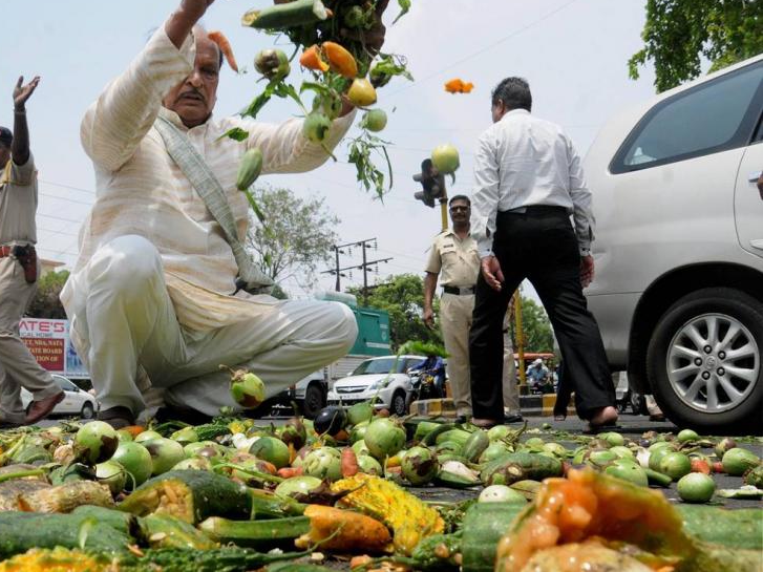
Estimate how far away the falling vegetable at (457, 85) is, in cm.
401.2
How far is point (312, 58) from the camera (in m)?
3.162
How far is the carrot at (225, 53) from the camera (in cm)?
461.3
